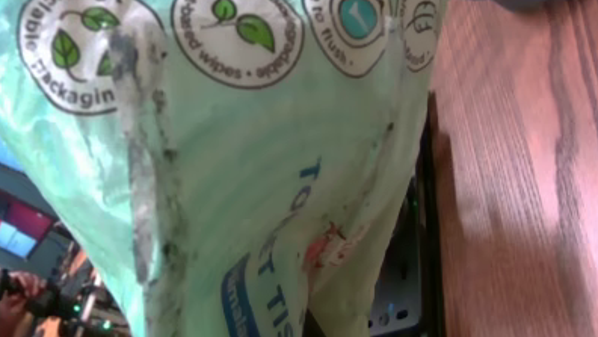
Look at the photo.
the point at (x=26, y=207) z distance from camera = 1.741 metres
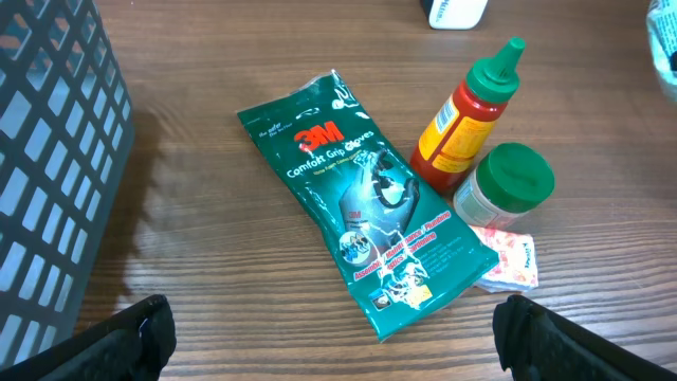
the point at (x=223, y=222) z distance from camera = 0.347 metres
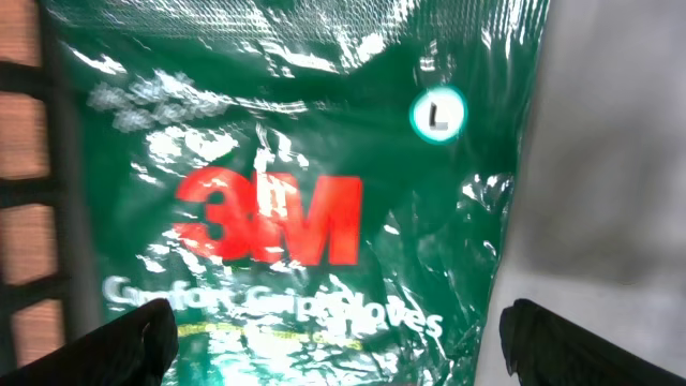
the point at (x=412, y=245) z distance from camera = 0.110 metres
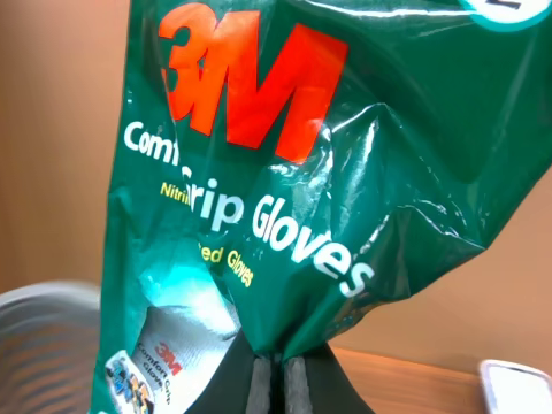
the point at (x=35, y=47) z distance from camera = 0.555 metres
